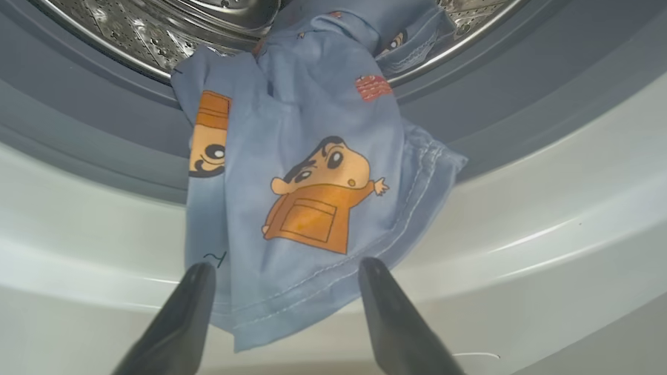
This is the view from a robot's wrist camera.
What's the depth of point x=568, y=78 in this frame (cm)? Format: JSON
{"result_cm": 15.4}

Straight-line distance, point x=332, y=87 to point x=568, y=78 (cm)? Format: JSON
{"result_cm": 9.6}

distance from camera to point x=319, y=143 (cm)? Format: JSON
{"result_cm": 15.9}

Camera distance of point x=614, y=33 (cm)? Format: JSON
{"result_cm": 14.5}

